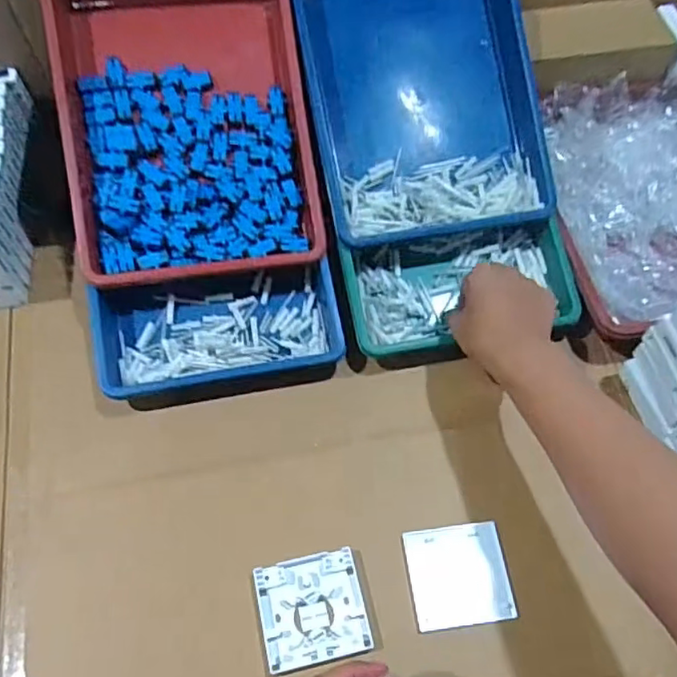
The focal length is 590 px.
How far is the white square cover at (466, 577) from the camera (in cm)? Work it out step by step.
Edges: (452, 525), (469, 627)
Physical span ≈ 9.2 cm
Span in the image = √((469 − 452)² + (627 − 525)²) = 103 px
Distance = focal length × physical span ÷ span in the image = 590 × 9.2 ÷ 103 = 52.7 cm
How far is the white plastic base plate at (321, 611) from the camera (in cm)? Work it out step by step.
Edges: (258, 625), (365, 599)
Physical span ≈ 9.3 cm
Span in the image = √((365 − 258)² + (625 − 599)²) = 110 px
Distance = focal length × physical span ÷ span in the image = 590 × 9.3 ÷ 110 = 49.9 cm
